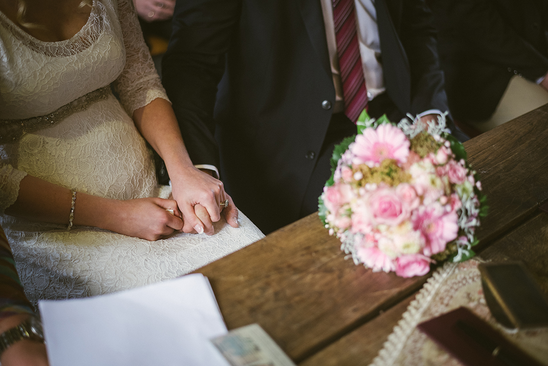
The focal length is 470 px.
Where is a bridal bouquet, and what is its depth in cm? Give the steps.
Pixel: (403, 196)
Edges: (335, 150), (473, 252)
Size in pixels = √((473 - 335)² + (252 - 150)²) = 172 px
True size ≈ 20.9 cm
Depth = focal length · true size / size in pixels = 470 · 20.9 / 172 = 57.1 cm
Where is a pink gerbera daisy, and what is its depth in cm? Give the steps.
Pixel: (380, 145)
Edges: (350, 149), (408, 142)
Size in pixels = √((408 - 350)² + (149 - 142)²) = 58 px
True size ≈ 7.3 cm
Depth = focal length · true size / size in pixels = 470 · 7.3 / 58 = 59.2 cm
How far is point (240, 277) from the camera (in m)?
0.607
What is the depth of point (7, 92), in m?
0.733
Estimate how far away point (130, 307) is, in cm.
55.7
